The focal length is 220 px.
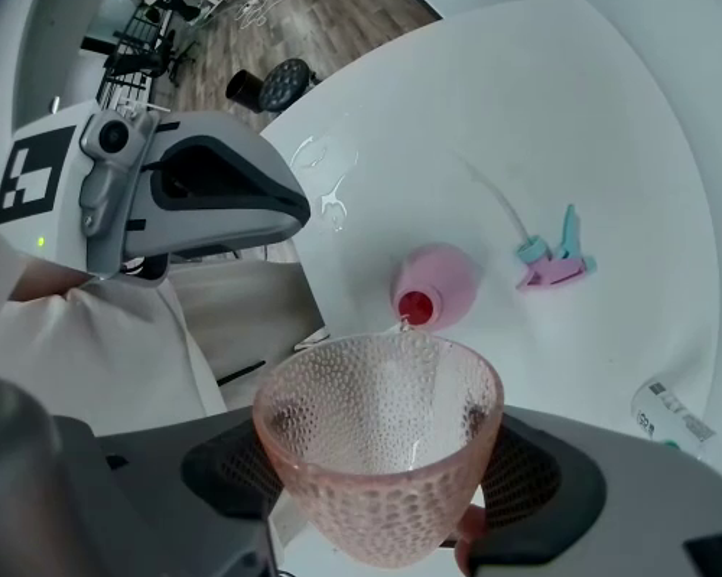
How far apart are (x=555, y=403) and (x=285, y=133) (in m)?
0.574

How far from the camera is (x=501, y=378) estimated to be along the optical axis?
0.237m

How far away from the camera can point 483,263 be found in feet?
0.756

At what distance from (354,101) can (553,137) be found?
26.4 cm

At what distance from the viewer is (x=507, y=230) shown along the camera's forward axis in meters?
0.212

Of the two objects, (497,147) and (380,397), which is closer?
(380,397)

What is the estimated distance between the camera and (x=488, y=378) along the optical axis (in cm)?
6.4

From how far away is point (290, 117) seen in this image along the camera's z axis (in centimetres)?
30.9

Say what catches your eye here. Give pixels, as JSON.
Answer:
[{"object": "small pink container", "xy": [433, 287]}, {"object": "clear pinkish dimpled cup", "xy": [377, 459]}, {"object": "small printed tube", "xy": [670, 414]}]

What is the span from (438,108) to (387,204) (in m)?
0.140

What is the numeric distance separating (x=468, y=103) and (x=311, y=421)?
344 millimetres

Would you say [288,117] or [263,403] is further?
[288,117]

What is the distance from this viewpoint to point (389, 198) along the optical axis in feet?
0.874

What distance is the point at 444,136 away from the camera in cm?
22.4

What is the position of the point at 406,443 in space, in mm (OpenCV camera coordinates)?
(22, 79, 95)

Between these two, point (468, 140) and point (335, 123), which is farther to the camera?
point (335, 123)

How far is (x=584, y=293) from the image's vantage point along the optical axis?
17.9 cm

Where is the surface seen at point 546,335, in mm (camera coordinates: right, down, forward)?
(222, 55, 206)
